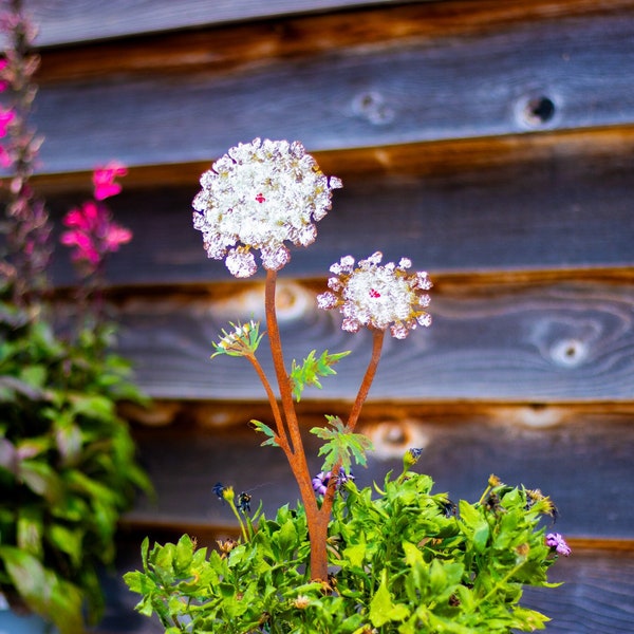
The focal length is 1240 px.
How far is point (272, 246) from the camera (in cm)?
107.2
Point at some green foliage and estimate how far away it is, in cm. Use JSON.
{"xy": [366, 563], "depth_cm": 119.0}
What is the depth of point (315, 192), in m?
1.081
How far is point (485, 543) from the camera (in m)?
1.121
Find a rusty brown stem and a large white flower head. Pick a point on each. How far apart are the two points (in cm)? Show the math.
Rusty brown stem: pixel (296, 437), depth ≈ 115.1 cm
Large white flower head: pixel (261, 204), depth ≈ 106.8 cm
Difference across the image ≈ 21.1 cm
Depth difference = 115.1 - 106.8 = 8.3 cm
Total distance = sqrt(difference across the image^2 + depth difference^2) = sqrt(21.1^2 + 8.3^2) = 22.7 cm
